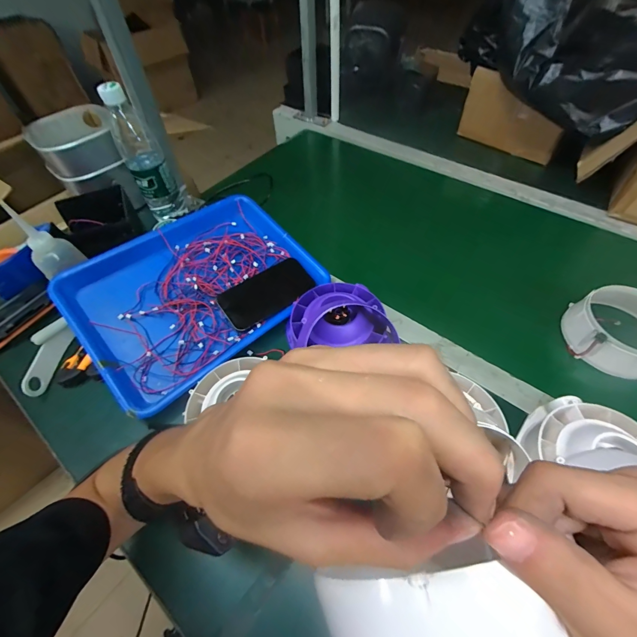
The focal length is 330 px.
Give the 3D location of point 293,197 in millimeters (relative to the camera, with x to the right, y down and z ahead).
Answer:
(-74, -361, 976)

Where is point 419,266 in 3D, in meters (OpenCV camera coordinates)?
(0.374, -0.193, 1.211)

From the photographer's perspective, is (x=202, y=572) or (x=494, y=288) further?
(x=494, y=288)

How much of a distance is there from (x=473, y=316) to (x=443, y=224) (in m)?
0.350

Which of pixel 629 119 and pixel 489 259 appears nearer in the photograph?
pixel 629 119

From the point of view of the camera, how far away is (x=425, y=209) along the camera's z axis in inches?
44.28

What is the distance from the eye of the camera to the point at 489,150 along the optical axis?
785 millimetres

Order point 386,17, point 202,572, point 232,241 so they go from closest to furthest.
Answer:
point 202,572 < point 232,241 < point 386,17

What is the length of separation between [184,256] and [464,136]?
28.11 inches

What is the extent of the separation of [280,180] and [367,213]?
34.7 cm

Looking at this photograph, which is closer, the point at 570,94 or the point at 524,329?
the point at 570,94

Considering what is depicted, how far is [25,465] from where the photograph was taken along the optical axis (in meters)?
0.930

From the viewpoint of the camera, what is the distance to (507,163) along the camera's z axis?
0.778 m

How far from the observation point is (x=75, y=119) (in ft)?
2.109

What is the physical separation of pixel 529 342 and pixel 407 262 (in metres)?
0.492

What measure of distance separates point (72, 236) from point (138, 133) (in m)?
0.205

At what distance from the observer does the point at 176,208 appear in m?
0.624

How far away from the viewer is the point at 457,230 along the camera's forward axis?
44.54 inches

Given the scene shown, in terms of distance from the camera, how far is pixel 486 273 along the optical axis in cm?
114.4

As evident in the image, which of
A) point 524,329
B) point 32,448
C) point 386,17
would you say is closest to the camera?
point 386,17

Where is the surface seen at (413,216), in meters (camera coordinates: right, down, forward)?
(0.333, -0.357, 1.140)

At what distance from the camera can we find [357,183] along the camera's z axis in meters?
1.051

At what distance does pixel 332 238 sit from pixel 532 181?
590 mm
